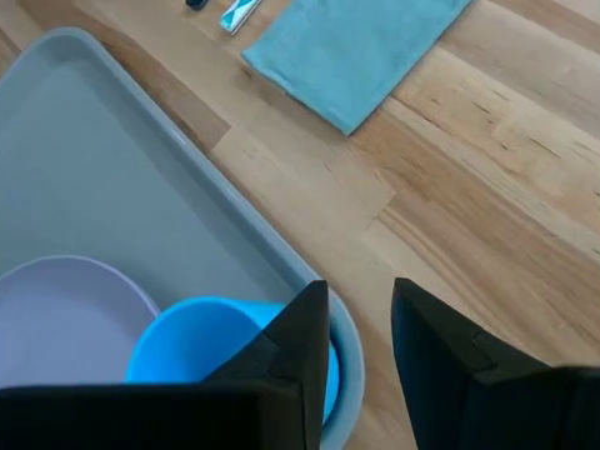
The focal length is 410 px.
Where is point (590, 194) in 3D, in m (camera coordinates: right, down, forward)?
(0.163, -0.017, 0.216)

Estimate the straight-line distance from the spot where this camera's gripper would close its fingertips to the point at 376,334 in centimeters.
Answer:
14.6

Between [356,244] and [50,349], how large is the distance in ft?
0.870

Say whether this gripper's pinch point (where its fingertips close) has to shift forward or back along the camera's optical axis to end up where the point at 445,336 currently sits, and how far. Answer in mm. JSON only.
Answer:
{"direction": "back", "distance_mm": 40}

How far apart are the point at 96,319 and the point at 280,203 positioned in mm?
175

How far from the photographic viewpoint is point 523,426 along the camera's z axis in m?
0.045

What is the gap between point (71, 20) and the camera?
422 mm

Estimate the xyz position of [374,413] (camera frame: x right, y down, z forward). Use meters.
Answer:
(0.044, 0.111, 0.234)

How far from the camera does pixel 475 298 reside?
22.7 centimetres

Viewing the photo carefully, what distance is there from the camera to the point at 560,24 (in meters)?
0.242

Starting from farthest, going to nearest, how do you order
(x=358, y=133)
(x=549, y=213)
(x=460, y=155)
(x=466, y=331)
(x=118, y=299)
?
(x=118, y=299)
(x=358, y=133)
(x=460, y=155)
(x=549, y=213)
(x=466, y=331)

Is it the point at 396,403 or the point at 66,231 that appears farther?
the point at 66,231

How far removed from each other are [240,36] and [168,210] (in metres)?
0.155

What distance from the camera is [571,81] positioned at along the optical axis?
232 mm

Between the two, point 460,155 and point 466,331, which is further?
point 460,155

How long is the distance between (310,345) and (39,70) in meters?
0.458

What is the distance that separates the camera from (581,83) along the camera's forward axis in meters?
0.230

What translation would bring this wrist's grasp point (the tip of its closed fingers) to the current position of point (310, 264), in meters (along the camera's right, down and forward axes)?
(-0.008, 0.007, 0.160)

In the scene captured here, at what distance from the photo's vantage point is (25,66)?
40.1 centimetres

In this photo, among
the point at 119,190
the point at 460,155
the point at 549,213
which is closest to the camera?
the point at 549,213

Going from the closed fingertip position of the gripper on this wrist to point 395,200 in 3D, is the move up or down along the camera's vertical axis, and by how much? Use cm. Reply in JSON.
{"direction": "up", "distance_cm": 3.4}

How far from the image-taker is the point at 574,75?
0.232m

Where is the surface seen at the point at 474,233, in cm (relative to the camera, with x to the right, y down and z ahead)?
(10.4, 0.5, 23.5)

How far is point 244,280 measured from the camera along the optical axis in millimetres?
282

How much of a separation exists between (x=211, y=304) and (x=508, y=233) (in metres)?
0.170

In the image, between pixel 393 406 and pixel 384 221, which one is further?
pixel 384 221

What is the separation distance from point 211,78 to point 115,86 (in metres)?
0.099
